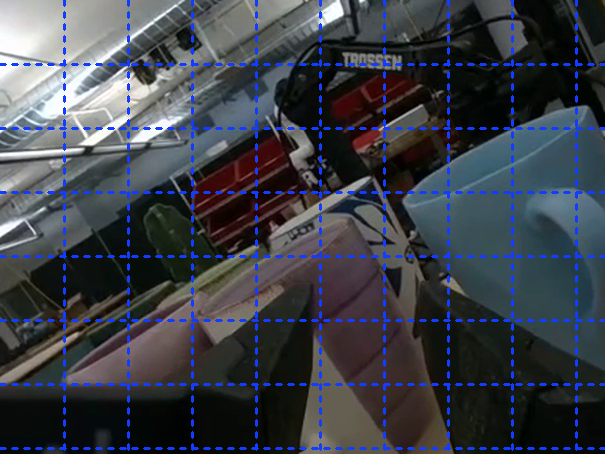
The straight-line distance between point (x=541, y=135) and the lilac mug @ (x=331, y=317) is 134mm.
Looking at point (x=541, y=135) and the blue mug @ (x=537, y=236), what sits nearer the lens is the blue mug @ (x=537, y=236).
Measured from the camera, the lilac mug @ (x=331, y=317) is 180mm away.
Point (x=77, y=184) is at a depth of 4712mm.
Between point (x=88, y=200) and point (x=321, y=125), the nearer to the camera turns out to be point (x=321, y=125).
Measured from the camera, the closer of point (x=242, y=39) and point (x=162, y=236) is point (x=162, y=236).
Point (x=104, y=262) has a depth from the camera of 4090mm.
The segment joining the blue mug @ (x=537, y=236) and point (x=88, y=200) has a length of 5132mm.
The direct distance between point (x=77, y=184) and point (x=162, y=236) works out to 4570mm.
